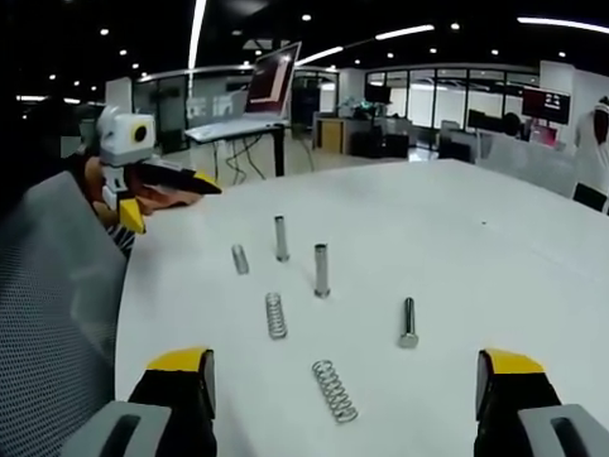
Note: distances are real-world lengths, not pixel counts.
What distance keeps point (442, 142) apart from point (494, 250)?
5135mm

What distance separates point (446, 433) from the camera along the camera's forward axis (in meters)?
0.123

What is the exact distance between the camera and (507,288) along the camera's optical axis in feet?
0.834

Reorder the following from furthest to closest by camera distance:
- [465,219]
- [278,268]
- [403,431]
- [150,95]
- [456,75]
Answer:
1. [150,95]
2. [456,75]
3. [465,219]
4. [278,268]
5. [403,431]

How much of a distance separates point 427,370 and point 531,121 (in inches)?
153.47

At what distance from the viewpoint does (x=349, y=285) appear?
11.48 inches

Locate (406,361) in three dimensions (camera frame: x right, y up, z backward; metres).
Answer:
(0.082, -0.110, -0.190)

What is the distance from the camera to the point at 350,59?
17.424ft

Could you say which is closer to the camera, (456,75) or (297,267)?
(297,267)

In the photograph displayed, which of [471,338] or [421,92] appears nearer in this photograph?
[471,338]

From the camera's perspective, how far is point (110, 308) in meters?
0.273

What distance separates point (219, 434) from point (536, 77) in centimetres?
600.8

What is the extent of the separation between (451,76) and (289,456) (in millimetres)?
6202

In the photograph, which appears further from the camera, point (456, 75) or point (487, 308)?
point (456, 75)

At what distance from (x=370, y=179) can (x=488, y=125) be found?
13.839 feet

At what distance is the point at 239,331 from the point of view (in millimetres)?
235

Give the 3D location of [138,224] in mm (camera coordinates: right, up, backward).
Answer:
(-167, 6, -231)

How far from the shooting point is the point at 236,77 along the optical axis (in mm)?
5260

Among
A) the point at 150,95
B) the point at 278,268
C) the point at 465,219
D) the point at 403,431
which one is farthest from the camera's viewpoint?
the point at 150,95

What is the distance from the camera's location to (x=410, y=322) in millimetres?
221

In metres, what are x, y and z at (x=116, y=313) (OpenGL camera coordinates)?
(-0.251, -0.106, -0.277)

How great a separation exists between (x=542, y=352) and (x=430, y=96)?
19.944 ft

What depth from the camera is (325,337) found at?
0.736ft
